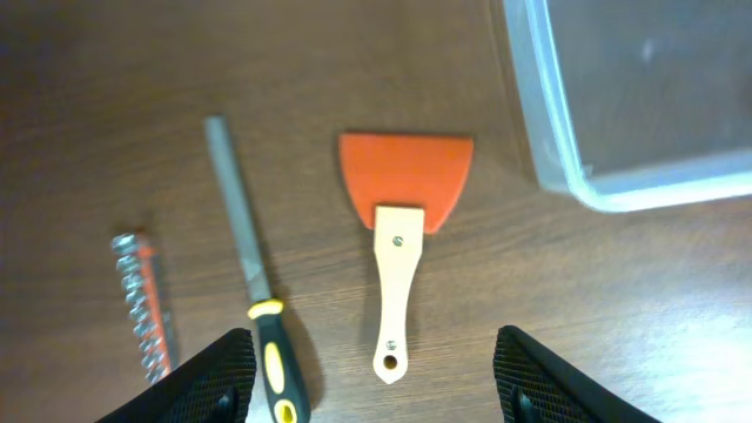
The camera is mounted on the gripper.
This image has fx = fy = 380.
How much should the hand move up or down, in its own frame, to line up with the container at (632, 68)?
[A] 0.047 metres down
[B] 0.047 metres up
[B]
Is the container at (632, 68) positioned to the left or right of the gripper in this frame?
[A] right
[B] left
[A]
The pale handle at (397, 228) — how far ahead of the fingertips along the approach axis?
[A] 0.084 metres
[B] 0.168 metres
[B]
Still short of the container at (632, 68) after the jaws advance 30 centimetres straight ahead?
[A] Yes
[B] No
[B]
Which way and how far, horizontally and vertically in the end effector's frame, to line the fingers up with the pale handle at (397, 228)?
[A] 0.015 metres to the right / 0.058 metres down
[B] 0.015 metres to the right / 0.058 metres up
[A]
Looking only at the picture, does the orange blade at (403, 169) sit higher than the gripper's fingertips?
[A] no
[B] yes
[B]
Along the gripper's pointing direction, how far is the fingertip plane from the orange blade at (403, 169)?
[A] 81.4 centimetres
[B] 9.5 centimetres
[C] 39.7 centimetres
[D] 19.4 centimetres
[D]
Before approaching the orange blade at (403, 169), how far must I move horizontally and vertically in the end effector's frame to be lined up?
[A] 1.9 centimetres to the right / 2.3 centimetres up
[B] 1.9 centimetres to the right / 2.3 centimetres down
[B]
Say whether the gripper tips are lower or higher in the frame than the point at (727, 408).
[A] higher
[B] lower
[A]
